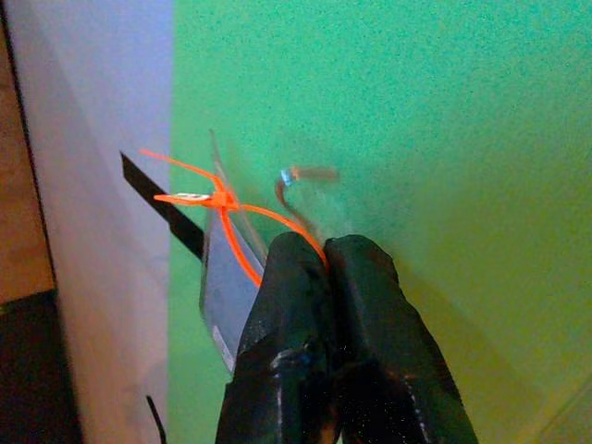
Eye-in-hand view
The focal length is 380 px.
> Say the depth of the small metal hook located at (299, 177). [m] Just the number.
0.109
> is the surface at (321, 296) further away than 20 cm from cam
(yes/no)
No
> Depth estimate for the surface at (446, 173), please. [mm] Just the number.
81
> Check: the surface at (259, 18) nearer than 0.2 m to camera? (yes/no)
Yes
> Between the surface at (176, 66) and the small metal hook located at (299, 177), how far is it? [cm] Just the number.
6.9
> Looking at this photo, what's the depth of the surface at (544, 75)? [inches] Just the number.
2.6
